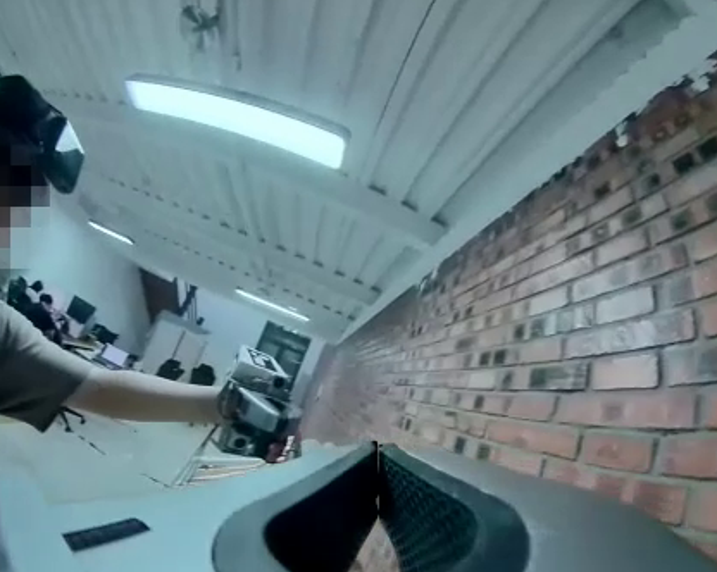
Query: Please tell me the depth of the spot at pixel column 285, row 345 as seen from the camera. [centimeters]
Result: 497.5
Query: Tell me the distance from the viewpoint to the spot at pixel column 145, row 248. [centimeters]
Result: 394.0
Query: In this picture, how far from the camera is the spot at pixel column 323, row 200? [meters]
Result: 1.623
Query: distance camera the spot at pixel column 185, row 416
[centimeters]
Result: 34.1
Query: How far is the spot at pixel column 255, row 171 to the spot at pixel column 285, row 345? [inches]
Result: 156.8
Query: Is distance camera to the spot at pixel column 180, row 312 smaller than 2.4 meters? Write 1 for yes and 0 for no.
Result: 0
